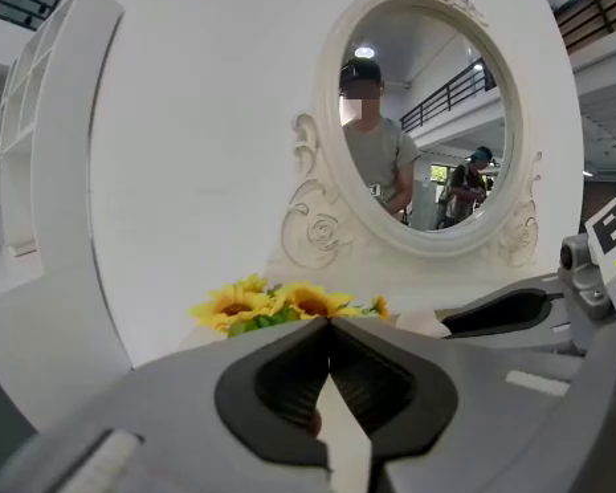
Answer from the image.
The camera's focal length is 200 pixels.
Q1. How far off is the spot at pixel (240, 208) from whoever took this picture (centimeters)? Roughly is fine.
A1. roughly 43cm

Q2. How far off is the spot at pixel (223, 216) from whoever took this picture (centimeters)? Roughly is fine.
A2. roughly 45cm

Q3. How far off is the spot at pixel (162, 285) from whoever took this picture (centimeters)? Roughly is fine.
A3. roughly 58cm

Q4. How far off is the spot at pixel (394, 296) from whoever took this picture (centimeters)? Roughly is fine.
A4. roughly 41cm

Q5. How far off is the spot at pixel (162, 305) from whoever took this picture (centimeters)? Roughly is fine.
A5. roughly 60cm

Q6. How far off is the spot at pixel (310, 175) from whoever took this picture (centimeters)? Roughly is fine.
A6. roughly 36cm

